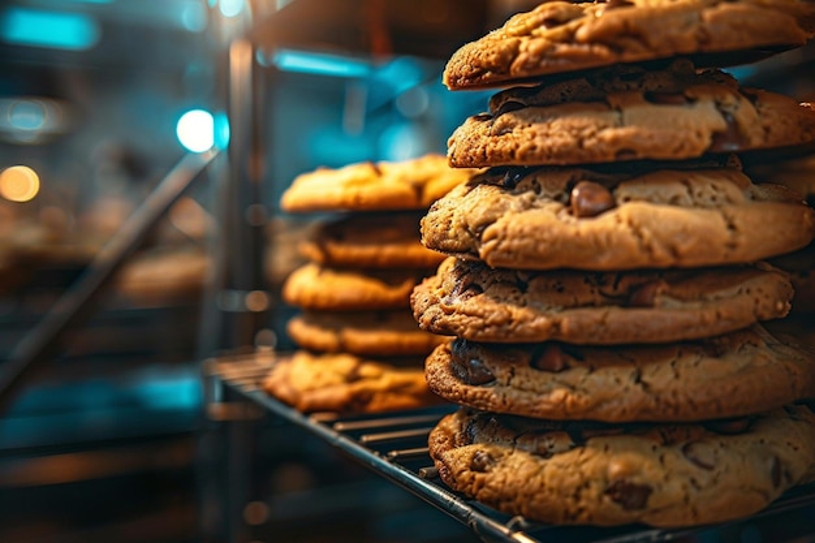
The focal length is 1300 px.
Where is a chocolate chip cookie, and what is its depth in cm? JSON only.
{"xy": [598, 302], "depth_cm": 31.5}
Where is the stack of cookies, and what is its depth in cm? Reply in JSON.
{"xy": [361, 288], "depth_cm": 44.3}
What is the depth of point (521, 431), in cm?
33.0
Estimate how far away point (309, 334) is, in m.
0.461
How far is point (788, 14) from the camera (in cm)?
31.0
